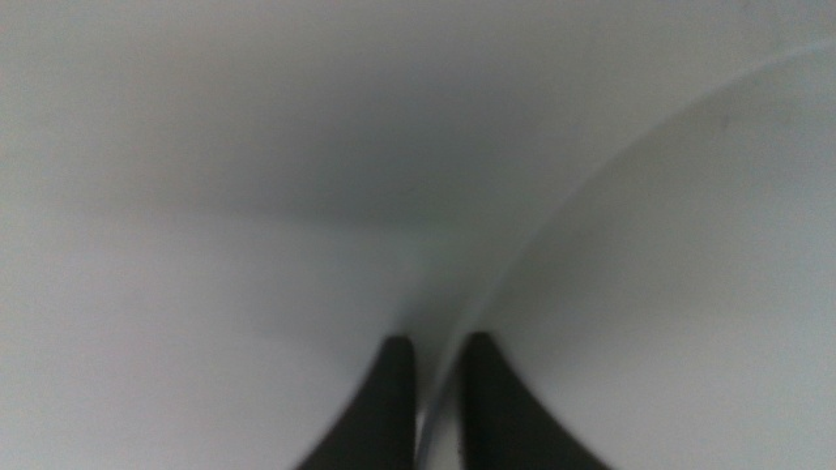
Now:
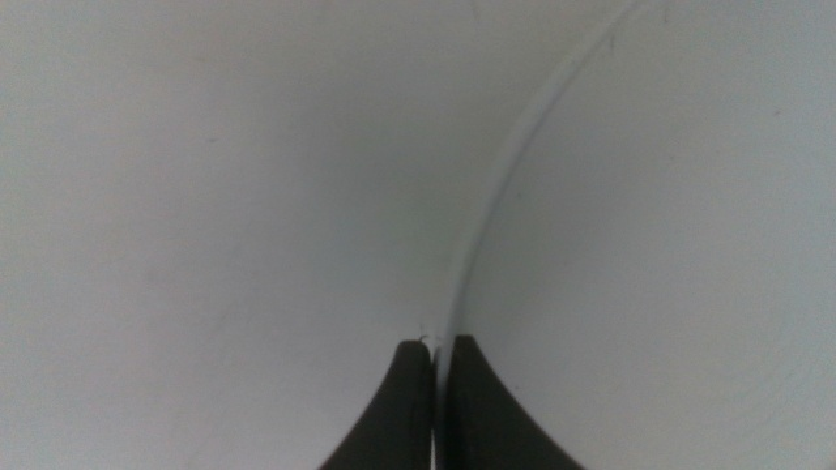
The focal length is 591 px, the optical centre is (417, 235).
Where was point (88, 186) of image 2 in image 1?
out of view
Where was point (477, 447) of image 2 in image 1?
on the gripper
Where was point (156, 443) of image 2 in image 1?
out of view
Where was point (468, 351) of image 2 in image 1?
on the gripper
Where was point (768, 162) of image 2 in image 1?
out of view
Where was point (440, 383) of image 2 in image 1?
on the gripper
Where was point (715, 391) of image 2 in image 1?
out of view
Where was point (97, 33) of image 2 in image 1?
out of view
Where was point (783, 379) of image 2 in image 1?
out of view
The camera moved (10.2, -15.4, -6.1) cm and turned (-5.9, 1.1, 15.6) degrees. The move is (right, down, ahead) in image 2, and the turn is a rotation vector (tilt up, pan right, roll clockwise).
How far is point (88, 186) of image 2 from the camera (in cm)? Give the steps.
In image 1: out of view, so can't triangulate
Depth: about 13.7 cm
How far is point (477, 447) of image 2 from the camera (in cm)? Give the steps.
In image 1: it moves with the camera, so can't triangulate
Depth: about 7.9 cm
